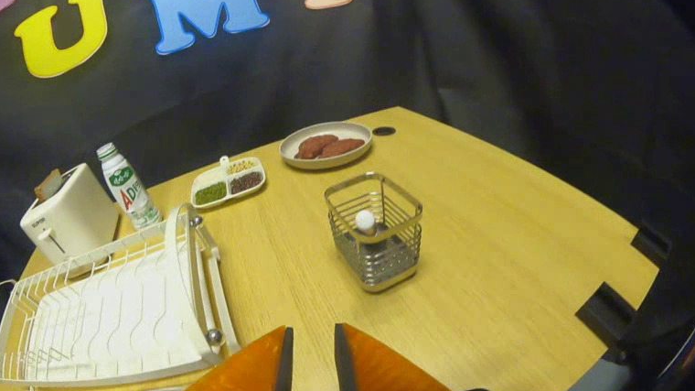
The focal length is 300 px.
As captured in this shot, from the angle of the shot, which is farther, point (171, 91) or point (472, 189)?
point (171, 91)

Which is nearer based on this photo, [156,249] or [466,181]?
[156,249]

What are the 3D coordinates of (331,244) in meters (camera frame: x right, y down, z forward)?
(-0.021, 0.074, 0.395)

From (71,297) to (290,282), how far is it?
0.40m

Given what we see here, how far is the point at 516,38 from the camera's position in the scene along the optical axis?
0.68 metres

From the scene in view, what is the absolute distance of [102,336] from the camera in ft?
0.83

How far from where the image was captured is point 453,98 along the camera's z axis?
0.99 meters

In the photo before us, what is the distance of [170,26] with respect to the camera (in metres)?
0.59

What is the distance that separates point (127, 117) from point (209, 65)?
288mm

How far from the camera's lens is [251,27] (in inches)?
28.29

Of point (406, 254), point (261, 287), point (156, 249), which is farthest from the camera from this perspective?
point (156, 249)

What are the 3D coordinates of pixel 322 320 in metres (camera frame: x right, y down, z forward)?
(-0.023, 0.147, 0.284)

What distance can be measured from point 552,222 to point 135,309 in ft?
1.94

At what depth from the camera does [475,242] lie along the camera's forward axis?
1.152 ft

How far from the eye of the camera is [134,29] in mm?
538

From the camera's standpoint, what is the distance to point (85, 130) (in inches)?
22.60

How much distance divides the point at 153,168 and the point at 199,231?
556 millimetres

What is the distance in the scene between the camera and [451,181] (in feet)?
1.61

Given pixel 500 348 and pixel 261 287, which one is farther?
pixel 261 287

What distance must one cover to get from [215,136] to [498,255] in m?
0.80

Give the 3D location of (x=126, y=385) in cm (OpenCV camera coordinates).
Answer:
(-23.5, 23.7, 19.3)

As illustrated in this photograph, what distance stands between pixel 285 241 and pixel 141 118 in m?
0.63

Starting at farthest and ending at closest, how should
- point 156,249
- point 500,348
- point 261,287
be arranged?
point 156,249, point 261,287, point 500,348
